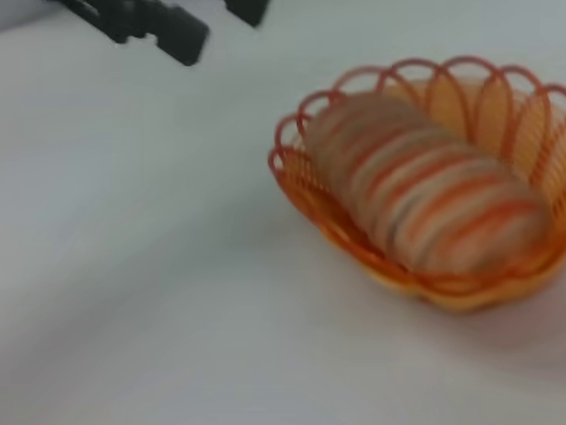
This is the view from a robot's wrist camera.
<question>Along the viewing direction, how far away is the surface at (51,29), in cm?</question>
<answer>76.7 centimeters</answer>
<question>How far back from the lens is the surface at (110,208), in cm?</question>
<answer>49.8 centimeters</answer>
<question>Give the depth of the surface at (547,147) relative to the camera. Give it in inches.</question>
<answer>15.6 inches</answer>
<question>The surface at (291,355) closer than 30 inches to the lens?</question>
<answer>yes</answer>
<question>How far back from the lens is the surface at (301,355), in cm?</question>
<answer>36.6 centimeters</answer>
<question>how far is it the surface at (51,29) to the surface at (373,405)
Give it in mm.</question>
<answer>546 millimeters</answer>
